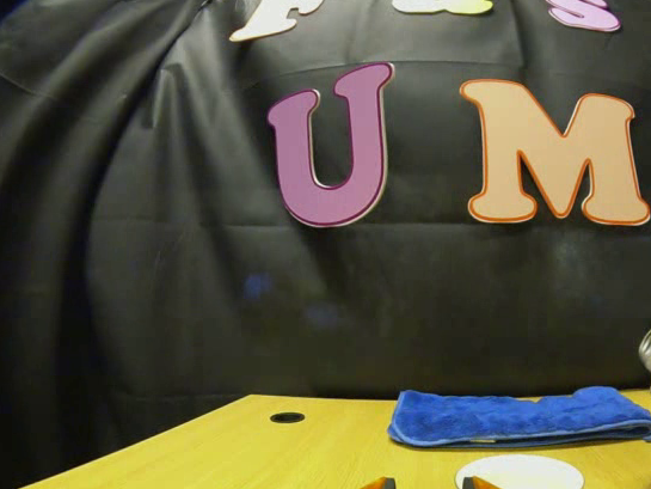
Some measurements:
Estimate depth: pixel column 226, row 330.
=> Somewhere near 70.7 cm.
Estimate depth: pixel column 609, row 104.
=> Somewhere near 54.7 cm.
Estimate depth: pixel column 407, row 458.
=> Somewhere near 34.3 cm.
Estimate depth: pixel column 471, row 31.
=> Somewhere near 66.8 cm.
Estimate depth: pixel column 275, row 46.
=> Somewhere near 80.7 cm.
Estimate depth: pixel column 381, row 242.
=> Somewhere near 64.2 cm.
